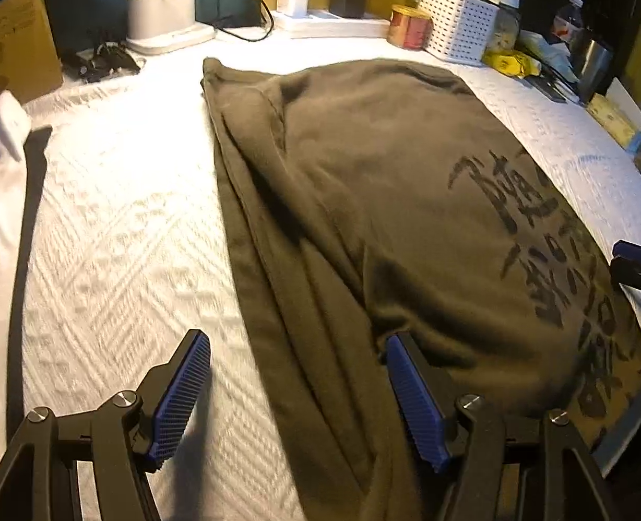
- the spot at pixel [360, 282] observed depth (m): 0.130
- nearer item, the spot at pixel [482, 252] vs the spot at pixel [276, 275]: spot at pixel [276, 275]
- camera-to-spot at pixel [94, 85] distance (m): 0.208
